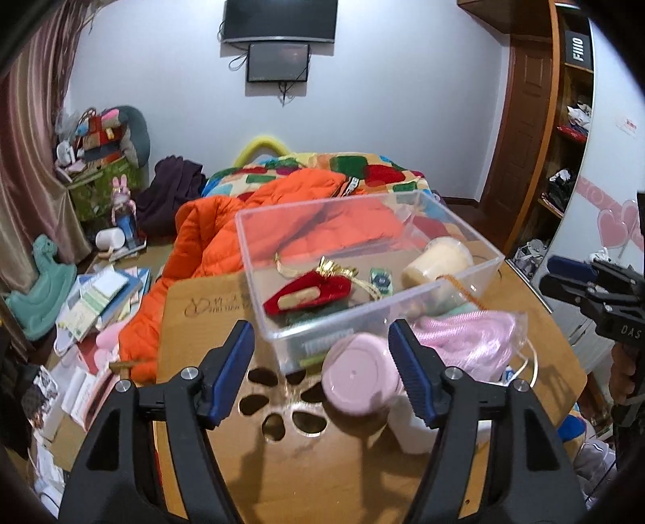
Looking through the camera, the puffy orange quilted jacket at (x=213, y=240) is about 0.4 meters away.
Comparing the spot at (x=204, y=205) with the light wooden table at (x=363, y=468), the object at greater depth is the spot at (x=204, y=205).
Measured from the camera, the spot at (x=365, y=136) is 1.7 meters away.
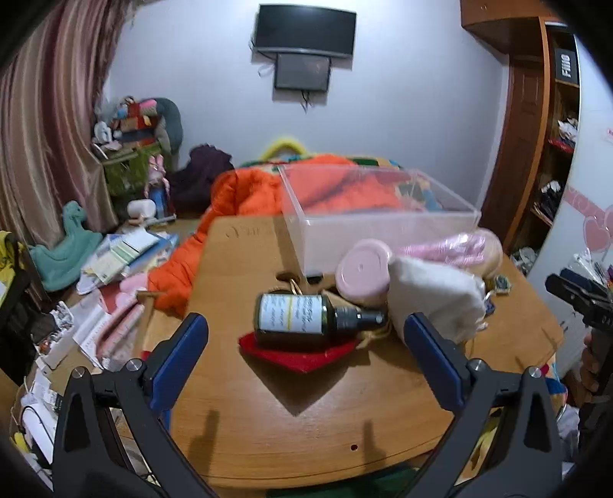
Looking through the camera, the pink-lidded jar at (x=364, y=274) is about 0.2 meters away.
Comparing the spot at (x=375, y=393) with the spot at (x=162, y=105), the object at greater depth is the spot at (x=162, y=105).
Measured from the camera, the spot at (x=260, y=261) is 0.3 meters away.
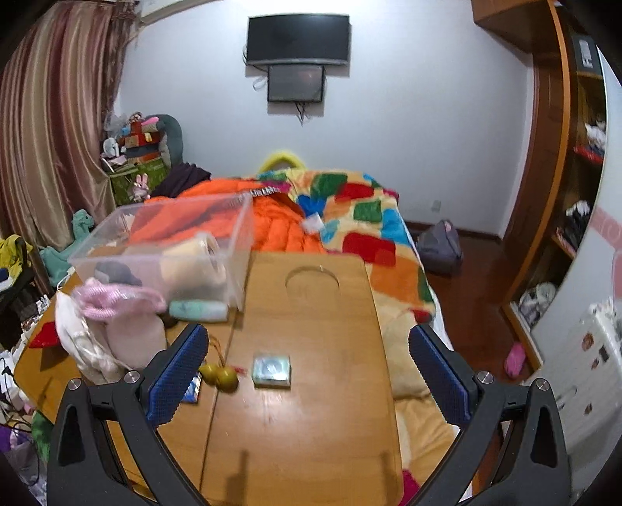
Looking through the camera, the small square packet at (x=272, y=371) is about 0.2 meters away.
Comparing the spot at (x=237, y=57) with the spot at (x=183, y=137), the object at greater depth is the spot at (x=183, y=137).
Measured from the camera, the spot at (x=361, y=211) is 0.8 meters away.
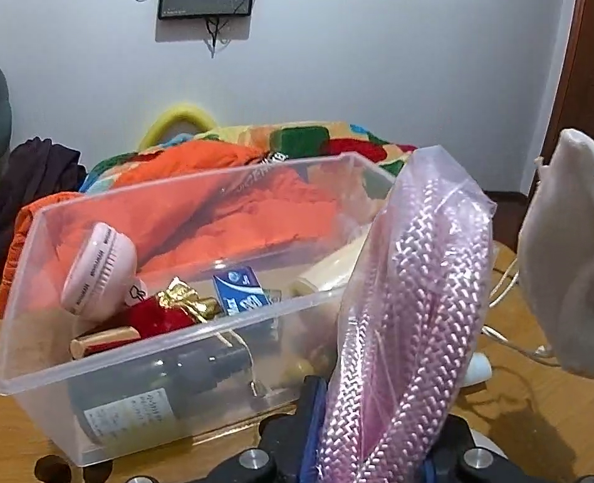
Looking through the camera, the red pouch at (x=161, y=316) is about 0.2 meters away.
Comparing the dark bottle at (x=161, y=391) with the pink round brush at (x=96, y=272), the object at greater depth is the pink round brush.
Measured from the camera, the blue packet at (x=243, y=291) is 0.2 meters away.
